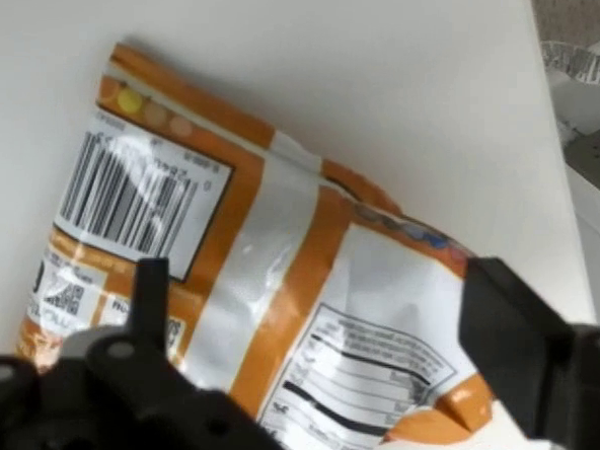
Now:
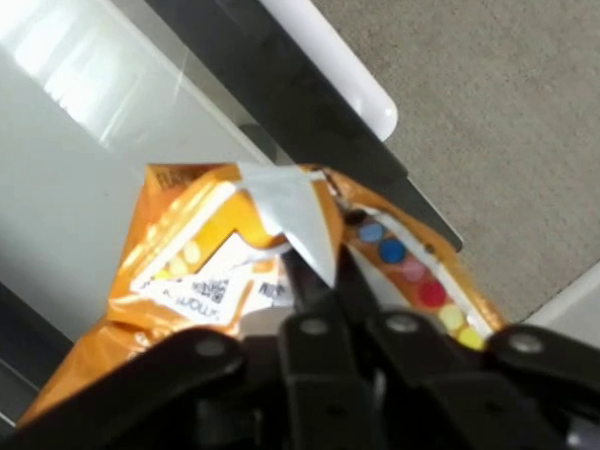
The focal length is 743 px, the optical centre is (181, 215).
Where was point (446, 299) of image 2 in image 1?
moved
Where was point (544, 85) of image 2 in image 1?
out of view
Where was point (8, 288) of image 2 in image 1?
out of view
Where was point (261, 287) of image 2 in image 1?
moved
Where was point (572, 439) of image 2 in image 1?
on the gripper
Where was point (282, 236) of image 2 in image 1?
moved
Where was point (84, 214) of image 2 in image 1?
out of view
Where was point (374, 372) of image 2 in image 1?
on the gripper
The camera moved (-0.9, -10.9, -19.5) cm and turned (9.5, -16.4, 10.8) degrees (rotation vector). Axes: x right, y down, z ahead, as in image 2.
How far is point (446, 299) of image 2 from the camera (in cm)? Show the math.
Match in image 1: it moved, so can't triangulate
Depth ~ 15.1 cm
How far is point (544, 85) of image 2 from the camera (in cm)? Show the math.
Match in image 1: out of view, so can't triangulate
Depth ~ 106.8 cm
